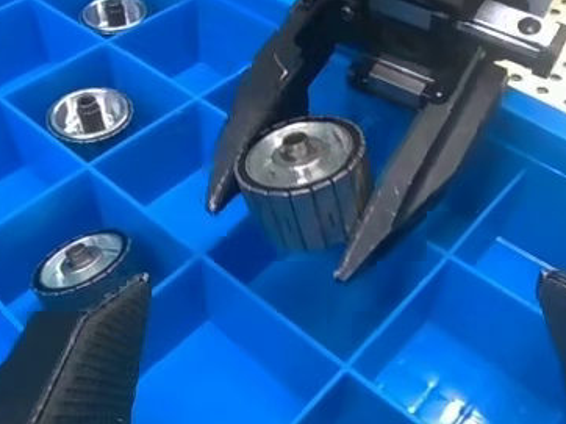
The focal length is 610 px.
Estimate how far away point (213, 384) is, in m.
0.199
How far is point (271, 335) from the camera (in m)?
0.188
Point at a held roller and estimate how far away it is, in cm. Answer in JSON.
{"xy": [299, 179], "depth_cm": 15.9}
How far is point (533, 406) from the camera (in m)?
0.196
